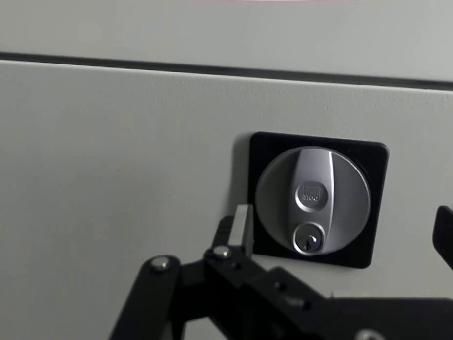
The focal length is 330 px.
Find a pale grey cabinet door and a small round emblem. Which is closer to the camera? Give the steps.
Pale grey cabinet door: pixel (90, 195), depth ≈ 26.3 cm
Small round emblem: pixel (312, 195), depth ≈ 21.9 cm
Depths: 21.9 < 26.3
Closer to the camera: small round emblem
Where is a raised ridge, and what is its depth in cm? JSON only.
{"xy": [314, 166], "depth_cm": 21.8}
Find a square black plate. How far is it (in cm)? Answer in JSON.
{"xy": [371, 161], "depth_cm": 21.8}
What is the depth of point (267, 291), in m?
0.09
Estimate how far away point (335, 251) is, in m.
0.24
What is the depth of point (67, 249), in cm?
27.7
